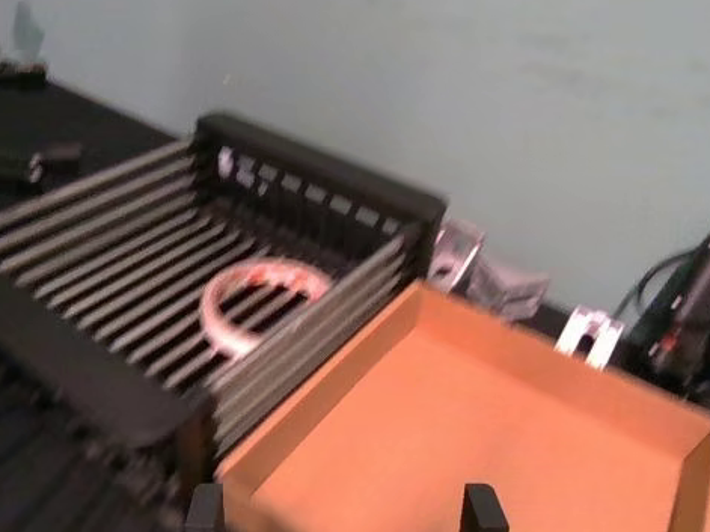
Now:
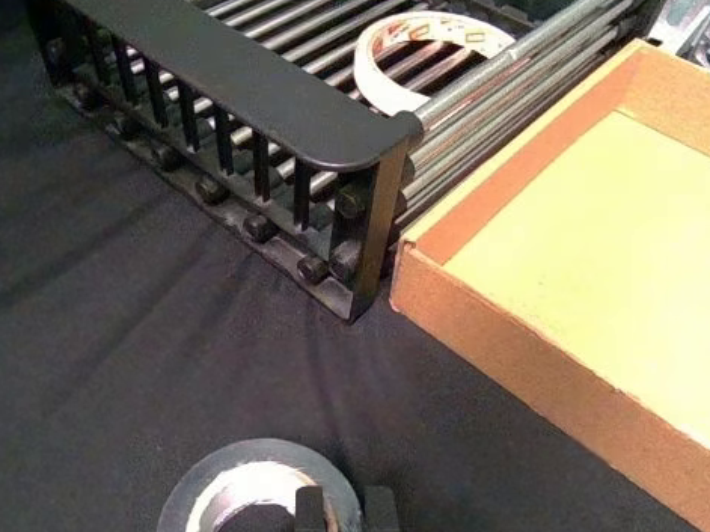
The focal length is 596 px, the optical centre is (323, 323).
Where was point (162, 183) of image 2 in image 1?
[35, 421]
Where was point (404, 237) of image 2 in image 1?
[218, 470]
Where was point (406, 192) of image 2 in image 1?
[218, 434]
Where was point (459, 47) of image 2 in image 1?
[287, 289]
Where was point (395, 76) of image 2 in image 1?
[235, 315]
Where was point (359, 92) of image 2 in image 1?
[203, 332]
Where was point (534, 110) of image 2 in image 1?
[333, 347]
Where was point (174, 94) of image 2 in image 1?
hidden
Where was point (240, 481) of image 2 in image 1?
out of view
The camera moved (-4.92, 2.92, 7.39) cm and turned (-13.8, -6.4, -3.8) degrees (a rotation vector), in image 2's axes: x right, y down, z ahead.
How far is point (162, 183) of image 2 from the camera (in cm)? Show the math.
Same point in image 1: (35, 421)
Lens distortion: small
Corrected for the turn = (35, 421) rotated by (13.8, 6.4, 3.8) degrees = (114, 259)
Parallax in y = 259 - 183 = 76 px
Pixels from centre = 259 - 323 = -64 px
Depth = (focal length * move down - pixels from centre * move ahead) / parallax = (596 * 2.92 - (-64) * 7.39) / 76 = (1740.32 - (-472.96)) / 76 = 2213.28 / 76 = 29.1 cm
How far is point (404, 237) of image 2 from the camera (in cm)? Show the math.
Same point in image 1: (218, 470)
Lens distortion: small
Corrected for the turn = (218, 470) rotated by (13.8, 6.4, 3.8) degrees = (283, 318)
Parallax in x = 283 - 404 = -121 px
Pixels from centre = 283 - 323 = -40 px
Depth = (focal length * move right - pixels from centre * move ahead) / parallax = (596 * (-4.92) - (-40) * 7.39) / (-121) = (-2932.32 - (-295.6)) / (-121) = -2636.72 / (-121) = 21.8 cm
